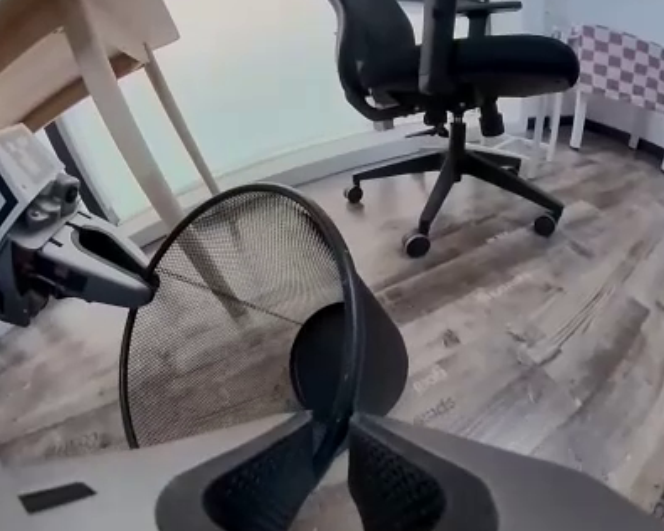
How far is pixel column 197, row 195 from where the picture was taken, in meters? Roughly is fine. Approx. 1.16 m.
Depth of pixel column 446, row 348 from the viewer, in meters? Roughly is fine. Approx. 0.41 m.
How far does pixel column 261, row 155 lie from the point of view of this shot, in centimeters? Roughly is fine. Approx. 138 cm.
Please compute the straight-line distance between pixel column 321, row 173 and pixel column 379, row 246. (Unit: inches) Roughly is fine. Approx. 27 in.
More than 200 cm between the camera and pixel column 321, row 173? No.
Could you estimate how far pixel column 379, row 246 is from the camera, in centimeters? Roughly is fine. Approx. 68 cm.
